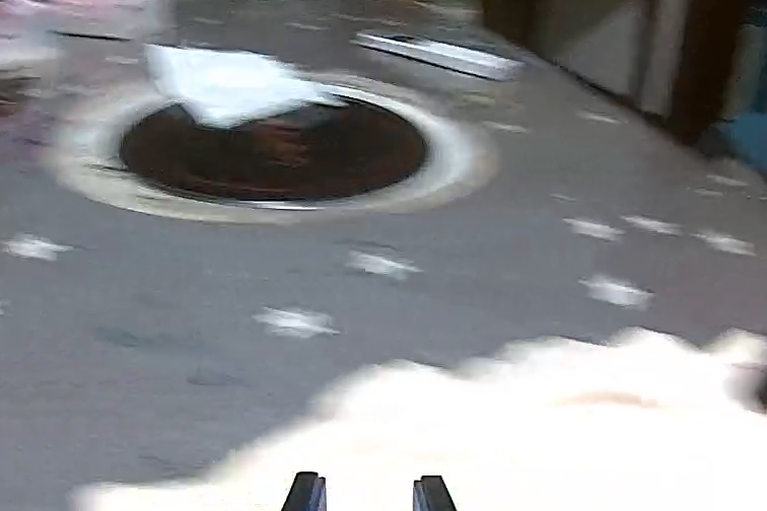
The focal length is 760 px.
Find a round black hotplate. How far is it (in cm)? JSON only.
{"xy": [323, 151], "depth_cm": 52.2}
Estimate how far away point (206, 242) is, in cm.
38.9
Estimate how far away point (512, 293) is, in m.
0.371
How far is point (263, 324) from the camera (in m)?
0.329
